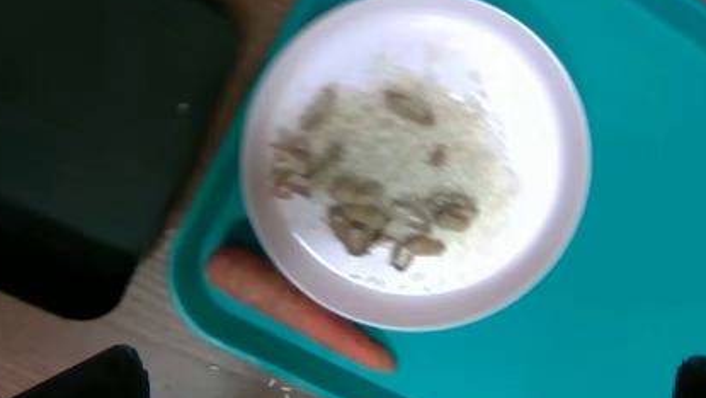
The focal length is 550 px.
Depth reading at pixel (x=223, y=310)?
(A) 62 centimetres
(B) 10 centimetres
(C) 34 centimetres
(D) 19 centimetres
(C)

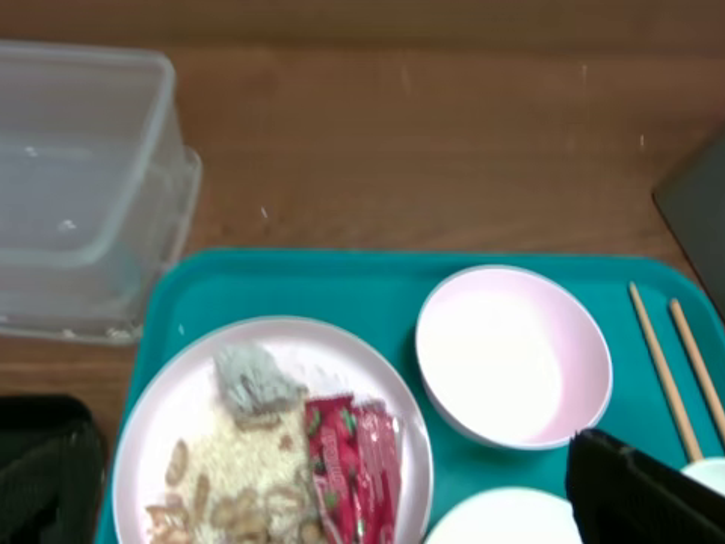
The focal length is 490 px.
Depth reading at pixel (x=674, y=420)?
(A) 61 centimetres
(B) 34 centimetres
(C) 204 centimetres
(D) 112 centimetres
(B)

